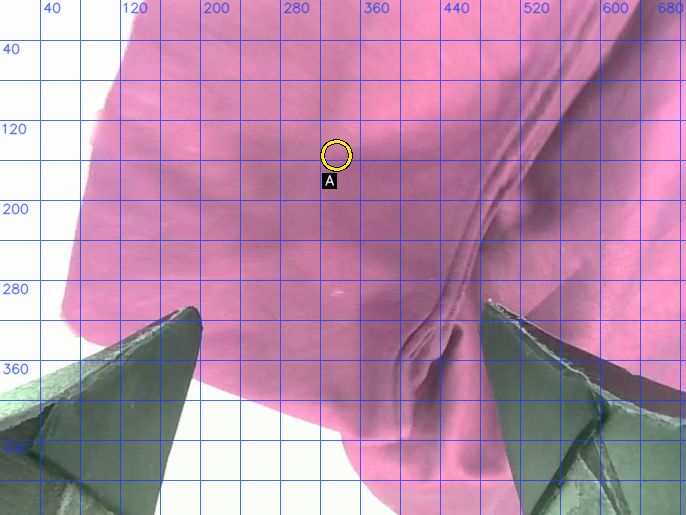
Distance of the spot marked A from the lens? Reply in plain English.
Depth: 205 millimeters.
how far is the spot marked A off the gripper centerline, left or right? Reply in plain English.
About 4 millimeters left.
